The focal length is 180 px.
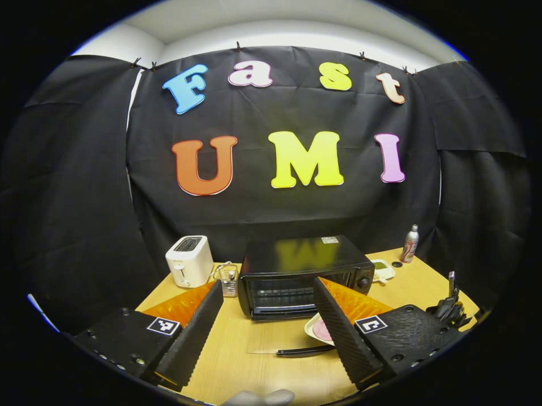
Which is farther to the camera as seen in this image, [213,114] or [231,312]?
[213,114]

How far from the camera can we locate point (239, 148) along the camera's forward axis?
73.8cm

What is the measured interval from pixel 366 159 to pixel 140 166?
1070 mm

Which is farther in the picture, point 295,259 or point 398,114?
point 398,114

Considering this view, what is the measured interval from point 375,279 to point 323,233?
342mm

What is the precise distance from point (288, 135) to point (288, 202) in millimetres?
335

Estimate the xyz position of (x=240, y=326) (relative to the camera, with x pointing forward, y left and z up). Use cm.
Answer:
(36.3, 7.9, -36.6)

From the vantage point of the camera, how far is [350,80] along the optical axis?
70.6 cm

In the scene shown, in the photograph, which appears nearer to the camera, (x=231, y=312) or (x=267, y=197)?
(x=231, y=312)

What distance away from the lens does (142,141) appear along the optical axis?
658 mm

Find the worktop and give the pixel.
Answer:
(249,372)

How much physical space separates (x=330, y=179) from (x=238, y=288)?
2.046 feet

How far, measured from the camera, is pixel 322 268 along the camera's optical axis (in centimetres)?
35.9

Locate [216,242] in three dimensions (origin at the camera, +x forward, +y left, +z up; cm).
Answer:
(75.5, 24.1, -19.6)

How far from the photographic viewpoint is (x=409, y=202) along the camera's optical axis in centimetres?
77.1

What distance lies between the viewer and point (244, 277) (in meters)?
0.35

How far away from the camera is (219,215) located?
74.5 centimetres

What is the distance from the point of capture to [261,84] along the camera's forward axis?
700 mm
